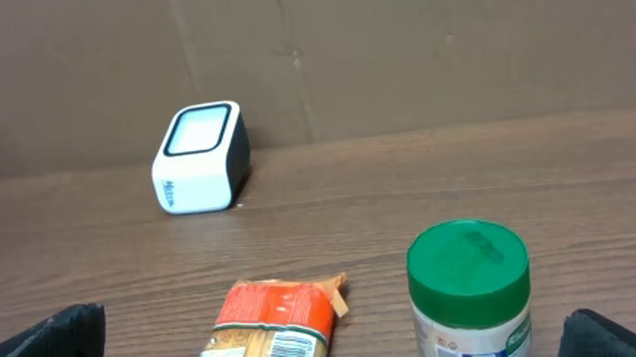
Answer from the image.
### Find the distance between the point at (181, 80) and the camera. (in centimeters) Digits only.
65.6

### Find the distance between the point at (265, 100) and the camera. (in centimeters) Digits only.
64.6

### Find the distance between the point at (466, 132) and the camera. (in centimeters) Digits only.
58.3

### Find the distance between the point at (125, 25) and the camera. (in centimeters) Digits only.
63.3

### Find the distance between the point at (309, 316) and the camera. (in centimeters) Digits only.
32.8

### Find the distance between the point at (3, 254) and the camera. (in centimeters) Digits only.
55.7

